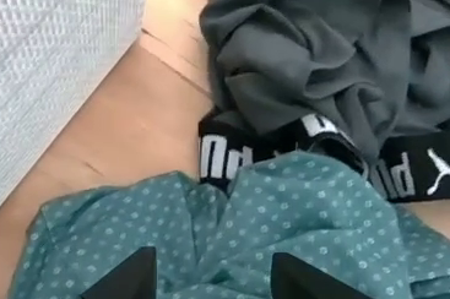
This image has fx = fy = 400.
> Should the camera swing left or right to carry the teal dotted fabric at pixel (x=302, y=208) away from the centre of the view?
left
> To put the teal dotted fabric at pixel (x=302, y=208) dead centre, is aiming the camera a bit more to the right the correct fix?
yes
